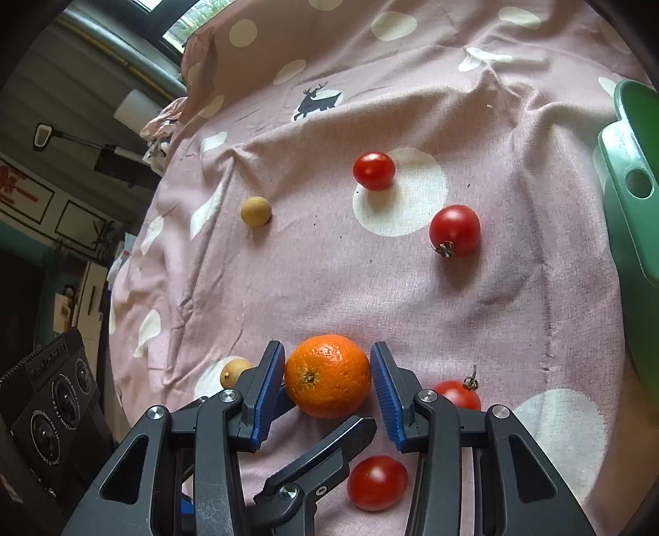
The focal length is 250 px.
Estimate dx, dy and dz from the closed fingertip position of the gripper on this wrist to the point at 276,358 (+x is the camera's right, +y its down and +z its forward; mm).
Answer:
(-24, -4, -24)

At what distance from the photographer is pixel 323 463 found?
3.11 inches

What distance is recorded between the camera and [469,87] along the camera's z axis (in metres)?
0.12

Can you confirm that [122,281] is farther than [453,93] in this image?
Yes

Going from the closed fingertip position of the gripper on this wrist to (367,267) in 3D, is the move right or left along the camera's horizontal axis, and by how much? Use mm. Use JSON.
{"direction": "right", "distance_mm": 23}

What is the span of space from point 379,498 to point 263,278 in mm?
169

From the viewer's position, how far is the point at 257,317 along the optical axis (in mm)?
185

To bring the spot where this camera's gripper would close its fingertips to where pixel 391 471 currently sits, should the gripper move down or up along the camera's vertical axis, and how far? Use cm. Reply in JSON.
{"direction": "down", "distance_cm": 5.0}

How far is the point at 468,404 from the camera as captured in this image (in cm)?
8.5

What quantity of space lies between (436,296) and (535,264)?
5.8 centimetres

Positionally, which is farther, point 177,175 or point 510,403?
point 177,175

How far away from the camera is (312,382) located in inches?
4.23

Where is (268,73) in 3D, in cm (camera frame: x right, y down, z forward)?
(-11.4, -39.9, 35.1)

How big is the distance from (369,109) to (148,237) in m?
0.39

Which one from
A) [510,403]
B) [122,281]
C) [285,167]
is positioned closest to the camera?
[510,403]

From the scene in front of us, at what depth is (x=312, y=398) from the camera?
10.7 cm

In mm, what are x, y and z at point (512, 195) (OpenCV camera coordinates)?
(97, -46, 102)

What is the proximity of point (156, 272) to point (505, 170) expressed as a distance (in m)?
0.39

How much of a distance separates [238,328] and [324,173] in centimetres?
14.4

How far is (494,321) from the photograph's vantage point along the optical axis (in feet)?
0.35

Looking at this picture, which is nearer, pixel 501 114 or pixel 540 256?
pixel 540 256

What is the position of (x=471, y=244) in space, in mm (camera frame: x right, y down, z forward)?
(73, -19, 113)

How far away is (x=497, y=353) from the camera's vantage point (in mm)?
101

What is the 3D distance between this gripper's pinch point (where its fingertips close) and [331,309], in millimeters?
35

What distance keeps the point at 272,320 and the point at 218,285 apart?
0.06 m

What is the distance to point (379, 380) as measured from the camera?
0.10m

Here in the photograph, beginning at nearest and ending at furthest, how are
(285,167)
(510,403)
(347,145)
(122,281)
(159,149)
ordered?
(510,403) → (347,145) → (285,167) → (122,281) → (159,149)
